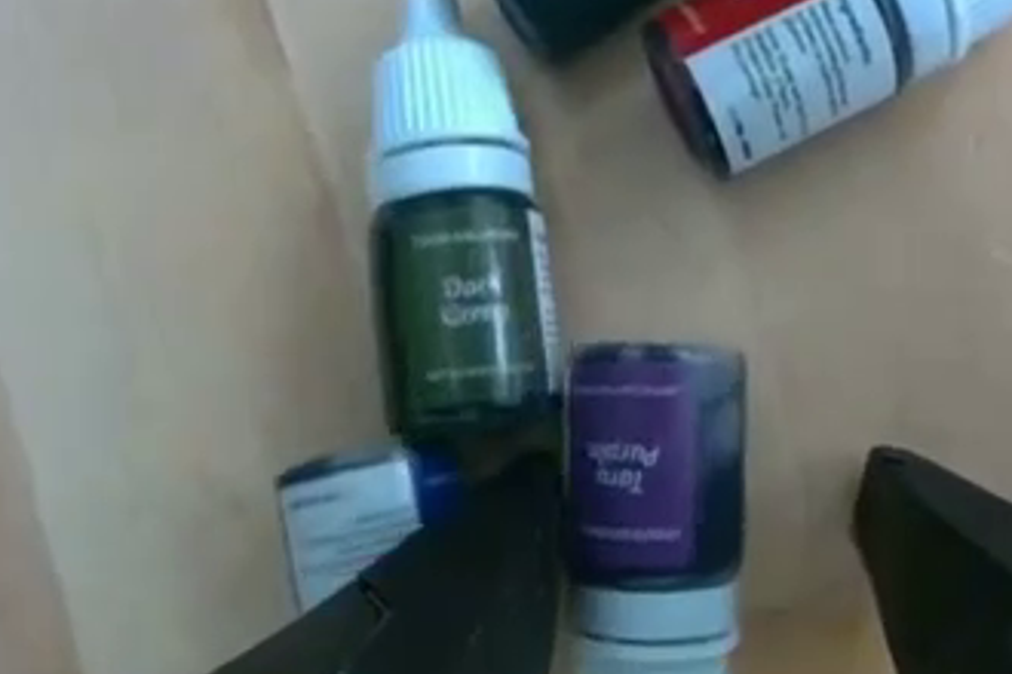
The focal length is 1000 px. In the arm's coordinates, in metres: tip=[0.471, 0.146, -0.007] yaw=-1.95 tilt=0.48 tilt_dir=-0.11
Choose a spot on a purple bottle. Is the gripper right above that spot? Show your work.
Purple bottle: at (648, 479)
Where the gripper would land: (739, 507)
Error right in the image ≈ -0.008 m
Error up in the image ≈ 0.003 m
Image right, in the arm's axes = (cos(yaw), sin(yaw)) = (cos(-1.95), sin(-1.95)) = (-0.370, -0.929)
Image up, in the arm's axes = (-sin(yaw), cos(yaw)) = (0.929, -0.370)
Move = error right · image right + error up · image up = -0.008 · (-0.370, -0.929) + 0.003 · (0.929, -0.370) = (0.006, 0.006) m
Target = tip + move = (0.471, 0.146) + (0.006, 0.006) = (0.477, 0.152) m
Distance to move = √(0.006² + 0.006²) = 0.008 m
Lined up (within 0.02 m)? 0.008 < 0.02, so yes
